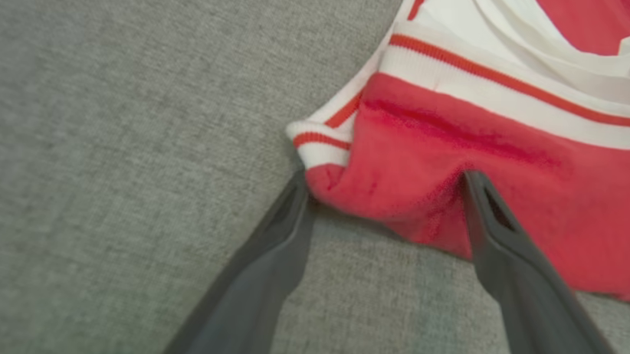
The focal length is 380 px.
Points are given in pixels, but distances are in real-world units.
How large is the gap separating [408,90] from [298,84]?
33 millimetres

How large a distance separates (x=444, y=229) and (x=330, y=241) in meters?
0.033

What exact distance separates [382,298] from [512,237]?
0.038 meters

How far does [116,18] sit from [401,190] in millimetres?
87

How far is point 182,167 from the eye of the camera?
9.5 centimetres

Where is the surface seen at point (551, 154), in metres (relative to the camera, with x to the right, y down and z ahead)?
(0.076, -0.007, 0.110)

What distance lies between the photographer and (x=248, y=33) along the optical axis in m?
0.113

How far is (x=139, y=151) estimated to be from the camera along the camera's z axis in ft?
0.306

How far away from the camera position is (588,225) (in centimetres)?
11.7

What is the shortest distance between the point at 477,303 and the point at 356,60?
8.4 centimetres

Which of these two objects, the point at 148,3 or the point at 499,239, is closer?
the point at 499,239

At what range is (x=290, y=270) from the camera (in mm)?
84

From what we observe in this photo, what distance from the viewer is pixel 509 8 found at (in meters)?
0.134

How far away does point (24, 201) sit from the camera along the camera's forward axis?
8.4cm

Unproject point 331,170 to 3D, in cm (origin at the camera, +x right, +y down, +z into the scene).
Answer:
(0.4, -0.2, 9.7)

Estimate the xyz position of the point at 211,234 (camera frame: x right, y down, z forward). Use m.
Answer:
(-0.023, 0.013, 0.092)

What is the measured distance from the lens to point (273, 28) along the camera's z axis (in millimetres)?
116

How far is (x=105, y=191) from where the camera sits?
0.089m

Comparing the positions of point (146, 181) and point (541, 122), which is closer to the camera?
point (146, 181)
